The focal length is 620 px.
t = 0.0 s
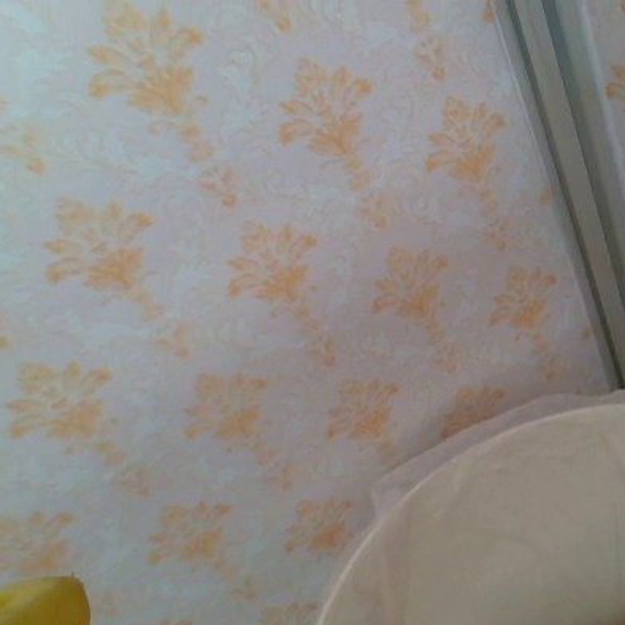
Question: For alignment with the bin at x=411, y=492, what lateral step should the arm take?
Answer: right: 0.5 cm

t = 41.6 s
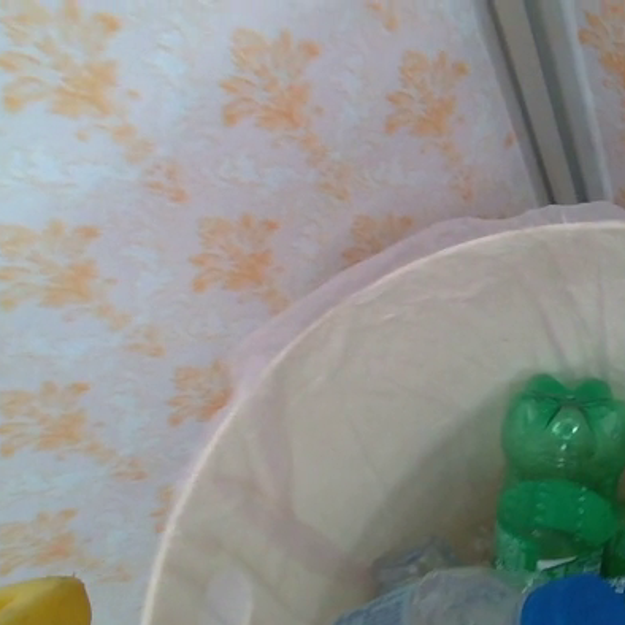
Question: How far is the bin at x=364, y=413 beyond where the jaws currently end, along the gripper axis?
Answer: around 19.7 cm

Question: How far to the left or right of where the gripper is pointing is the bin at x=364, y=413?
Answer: left: 1.9 cm

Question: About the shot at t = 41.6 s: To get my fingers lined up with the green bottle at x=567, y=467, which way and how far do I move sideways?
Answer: right: 7.7 cm

